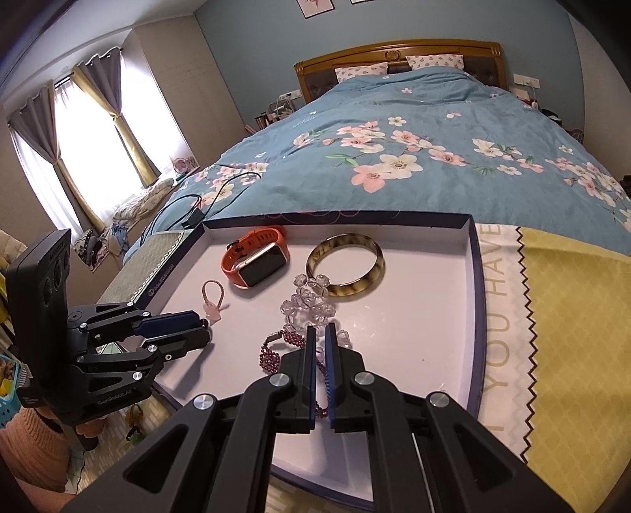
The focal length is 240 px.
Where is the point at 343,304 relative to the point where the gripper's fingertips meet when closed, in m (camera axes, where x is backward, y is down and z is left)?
(-0.043, -0.014, -0.018)

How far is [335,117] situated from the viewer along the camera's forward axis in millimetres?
743

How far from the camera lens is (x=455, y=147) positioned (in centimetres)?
48.7

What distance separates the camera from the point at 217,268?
25.2 cm

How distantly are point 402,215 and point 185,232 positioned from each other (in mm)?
327

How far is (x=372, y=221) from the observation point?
7.57 inches

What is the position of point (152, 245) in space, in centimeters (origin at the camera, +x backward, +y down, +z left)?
(-38.8, -5.3, 31.8)

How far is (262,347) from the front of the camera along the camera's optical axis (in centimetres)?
16.1

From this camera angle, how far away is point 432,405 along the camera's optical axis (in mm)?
62

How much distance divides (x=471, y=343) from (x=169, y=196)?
2.43m

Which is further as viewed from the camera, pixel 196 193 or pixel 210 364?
pixel 196 193

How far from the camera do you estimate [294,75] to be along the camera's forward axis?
1.78 m

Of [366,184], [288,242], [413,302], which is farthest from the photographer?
[366,184]

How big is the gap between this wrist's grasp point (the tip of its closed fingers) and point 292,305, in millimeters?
48

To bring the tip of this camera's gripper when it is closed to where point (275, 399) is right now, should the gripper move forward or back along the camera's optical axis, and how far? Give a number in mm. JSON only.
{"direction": "back", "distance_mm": 59}

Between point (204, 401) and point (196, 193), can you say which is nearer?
point (204, 401)

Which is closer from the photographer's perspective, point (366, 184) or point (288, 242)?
point (288, 242)

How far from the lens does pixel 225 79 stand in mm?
1992

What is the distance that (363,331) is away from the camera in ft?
0.50

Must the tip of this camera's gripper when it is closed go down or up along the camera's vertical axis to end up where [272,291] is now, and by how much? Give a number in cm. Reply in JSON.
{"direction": "up", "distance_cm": 2.1}

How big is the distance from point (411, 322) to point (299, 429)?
0.345 feet

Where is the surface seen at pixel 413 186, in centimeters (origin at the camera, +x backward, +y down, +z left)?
(-36.7, -14.7, -16.4)

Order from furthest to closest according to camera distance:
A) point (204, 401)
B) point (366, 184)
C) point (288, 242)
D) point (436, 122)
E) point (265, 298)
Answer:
point (436, 122) → point (366, 184) → point (288, 242) → point (265, 298) → point (204, 401)

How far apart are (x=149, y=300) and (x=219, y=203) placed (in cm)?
54.1

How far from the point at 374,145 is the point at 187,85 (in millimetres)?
2491

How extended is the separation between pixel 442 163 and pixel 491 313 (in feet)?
1.30

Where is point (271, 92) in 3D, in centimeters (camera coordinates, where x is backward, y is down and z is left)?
(-200.9, -190.5, 47.7)
